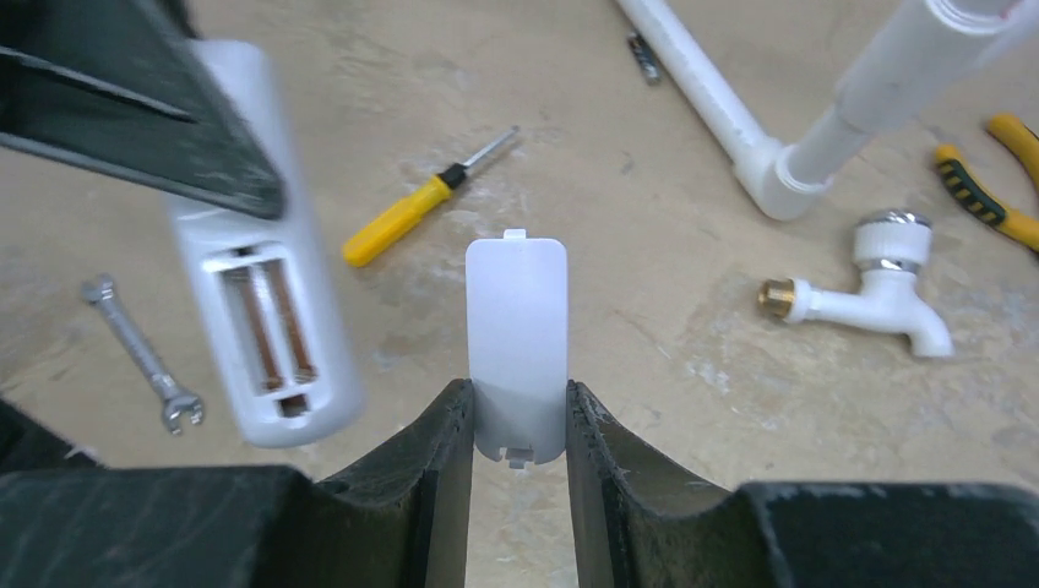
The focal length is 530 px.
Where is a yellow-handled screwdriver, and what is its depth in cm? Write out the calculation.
Location: (409, 212)
Edge pixels: (346, 261), (514, 129)
Size in the image = √((514 − 346)² + (261 − 129)²) = 214 px
Physical size ≈ 14.6 cm
Depth = focal length × physical size / size in the image = 530 × 14.6 / 214 = 36.2 cm
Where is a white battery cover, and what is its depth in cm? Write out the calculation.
Location: (517, 332)
Edge pixels: (469, 349), (568, 348)
Size in the image = √((568 − 469)² + (349 − 348)²) = 99 px
Physical size ≈ 2.6 cm
Depth = focal length × physical size / size in the image = 530 × 2.6 / 99 = 13.9 cm
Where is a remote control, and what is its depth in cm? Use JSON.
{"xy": [264, 321], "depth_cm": 17.9}
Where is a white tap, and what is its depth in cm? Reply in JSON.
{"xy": [863, 295], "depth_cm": 31.0}
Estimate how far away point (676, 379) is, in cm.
32.3
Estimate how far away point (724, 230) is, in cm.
34.6
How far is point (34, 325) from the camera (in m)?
0.358
